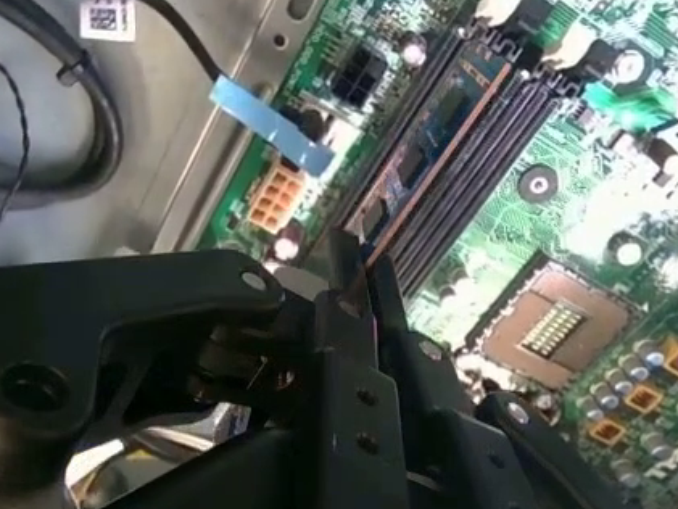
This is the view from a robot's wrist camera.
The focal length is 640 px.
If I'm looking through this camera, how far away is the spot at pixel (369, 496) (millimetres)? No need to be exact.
From the look of it, the spot at pixel (369, 496) is 72 mm from the camera.
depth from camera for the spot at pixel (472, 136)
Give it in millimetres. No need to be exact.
The image puts the spot at pixel (472, 136) at a depth of 179 mm.
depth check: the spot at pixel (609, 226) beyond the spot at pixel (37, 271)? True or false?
True.
